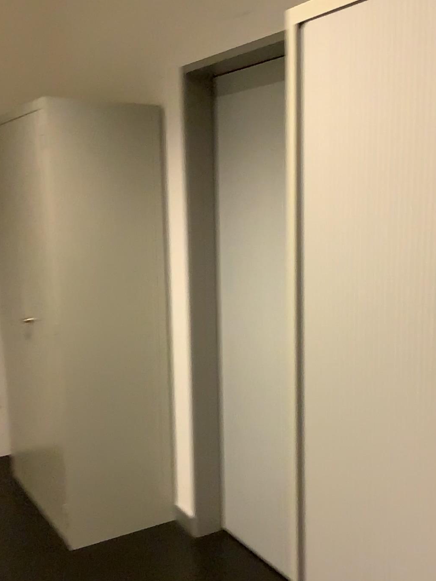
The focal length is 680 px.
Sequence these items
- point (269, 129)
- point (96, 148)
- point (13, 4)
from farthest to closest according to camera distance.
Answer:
point (13, 4), point (96, 148), point (269, 129)

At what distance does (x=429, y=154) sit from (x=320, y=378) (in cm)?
55

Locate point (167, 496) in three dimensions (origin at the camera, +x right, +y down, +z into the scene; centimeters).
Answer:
(-24, 97, 318)

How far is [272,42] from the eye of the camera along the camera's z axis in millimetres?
2254

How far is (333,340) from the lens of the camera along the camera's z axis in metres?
1.44

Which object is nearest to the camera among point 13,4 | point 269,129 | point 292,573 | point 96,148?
point 292,573

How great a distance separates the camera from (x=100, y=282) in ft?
9.54

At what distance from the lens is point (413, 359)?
4.07ft

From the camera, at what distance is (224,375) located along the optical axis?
294 cm

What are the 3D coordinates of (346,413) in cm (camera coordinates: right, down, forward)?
(27, 26, 142)

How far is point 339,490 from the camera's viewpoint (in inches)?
57.4

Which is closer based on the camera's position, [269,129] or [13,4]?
[269,129]

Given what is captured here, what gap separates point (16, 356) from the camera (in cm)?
361

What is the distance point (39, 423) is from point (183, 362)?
77 centimetres

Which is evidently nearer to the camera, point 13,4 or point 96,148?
point 96,148

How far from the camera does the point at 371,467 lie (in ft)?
4.48

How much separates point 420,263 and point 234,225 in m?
1.61

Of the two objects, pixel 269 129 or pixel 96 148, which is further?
pixel 96 148

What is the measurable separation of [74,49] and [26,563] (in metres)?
2.67

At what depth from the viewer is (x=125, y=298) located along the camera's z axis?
298 centimetres

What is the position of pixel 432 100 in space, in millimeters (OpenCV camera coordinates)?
(363, -321, 1151)

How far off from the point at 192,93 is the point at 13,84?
60.1 inches

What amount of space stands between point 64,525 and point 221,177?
166cm
